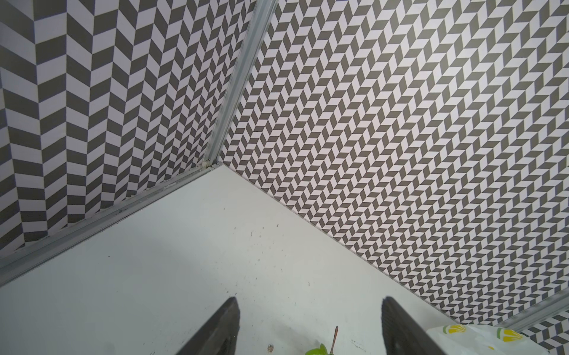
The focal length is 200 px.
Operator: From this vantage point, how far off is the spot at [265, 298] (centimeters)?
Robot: approx. 38.8 cm
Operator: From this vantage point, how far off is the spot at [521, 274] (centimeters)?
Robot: approx. 62.3 cm
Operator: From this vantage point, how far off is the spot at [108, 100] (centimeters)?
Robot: approx. 28.3 cm
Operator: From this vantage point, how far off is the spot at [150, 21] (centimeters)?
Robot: approx. 27.5 cm
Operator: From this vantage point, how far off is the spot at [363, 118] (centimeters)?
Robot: approx. 52.3 cm
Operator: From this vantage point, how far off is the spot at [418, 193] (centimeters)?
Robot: approx. 58.3 cm
